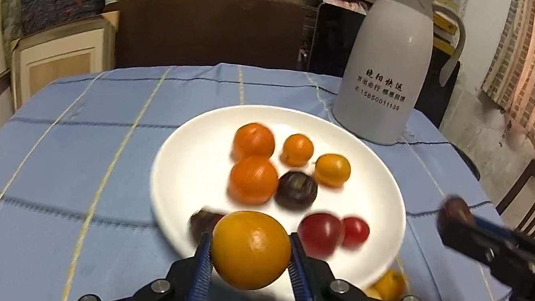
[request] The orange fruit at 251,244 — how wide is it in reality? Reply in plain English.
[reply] Best guess: 35 mm.
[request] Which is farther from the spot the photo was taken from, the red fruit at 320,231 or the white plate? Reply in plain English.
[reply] I'd go with the white plate.
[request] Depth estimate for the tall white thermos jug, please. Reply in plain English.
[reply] 295 mm or so.
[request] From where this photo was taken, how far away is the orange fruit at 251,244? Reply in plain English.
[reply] The depth is 98 mm.
